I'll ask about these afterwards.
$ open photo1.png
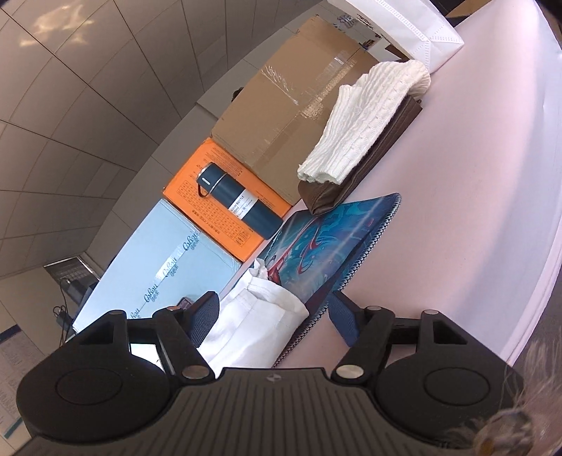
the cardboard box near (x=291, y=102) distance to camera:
543 mm
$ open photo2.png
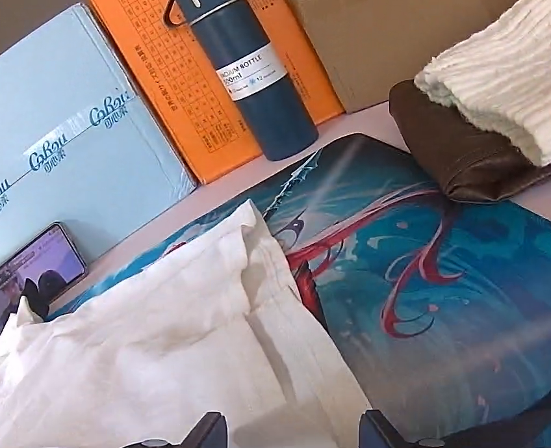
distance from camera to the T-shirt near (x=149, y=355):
261 mm
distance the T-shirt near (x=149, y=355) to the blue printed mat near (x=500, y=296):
188 mm
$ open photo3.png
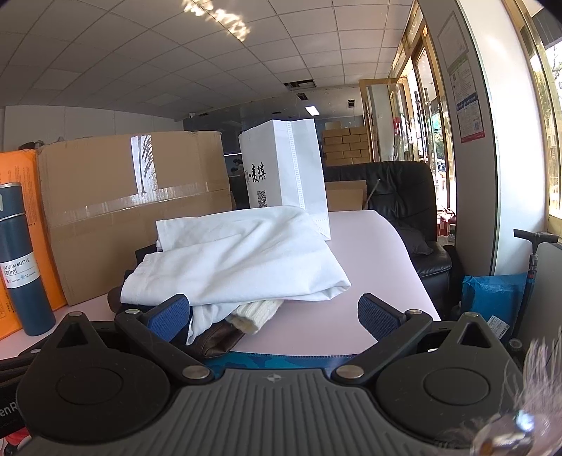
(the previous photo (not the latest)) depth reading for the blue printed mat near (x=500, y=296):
184 mm
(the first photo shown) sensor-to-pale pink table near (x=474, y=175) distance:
120 mm
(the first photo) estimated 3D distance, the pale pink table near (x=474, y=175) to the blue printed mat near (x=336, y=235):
152 mm
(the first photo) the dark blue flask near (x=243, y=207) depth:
590 mm
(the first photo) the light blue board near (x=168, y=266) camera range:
630 mm
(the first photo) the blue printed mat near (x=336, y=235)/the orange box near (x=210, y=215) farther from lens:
the orange box
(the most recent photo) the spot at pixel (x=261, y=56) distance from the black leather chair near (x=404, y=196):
2959 mm
